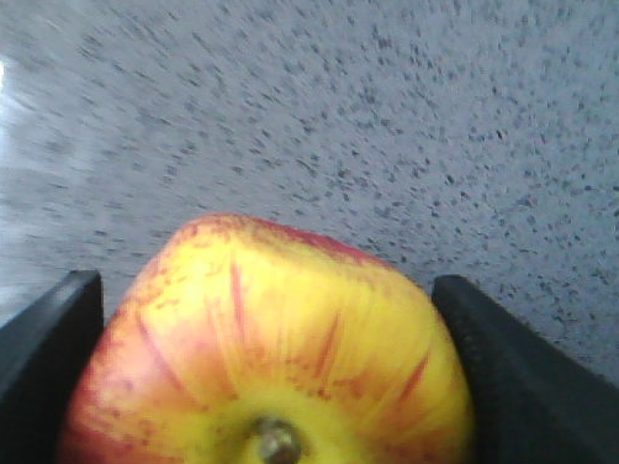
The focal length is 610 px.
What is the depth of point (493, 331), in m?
0.10
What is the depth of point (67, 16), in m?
0.24
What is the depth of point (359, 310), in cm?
8.6
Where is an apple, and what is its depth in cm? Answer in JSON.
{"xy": [266, 352], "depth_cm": 8.4}
